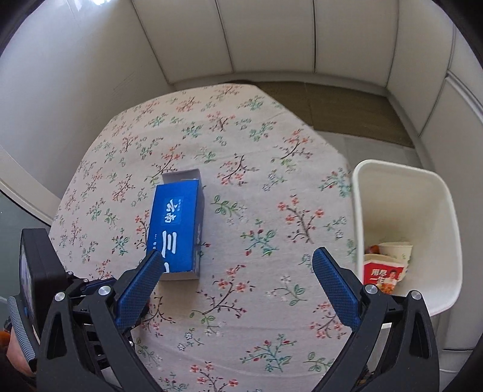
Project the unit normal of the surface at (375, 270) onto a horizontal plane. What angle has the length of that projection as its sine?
29°.
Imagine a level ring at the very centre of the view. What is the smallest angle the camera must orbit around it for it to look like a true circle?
31°.
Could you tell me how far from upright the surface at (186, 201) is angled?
88°.
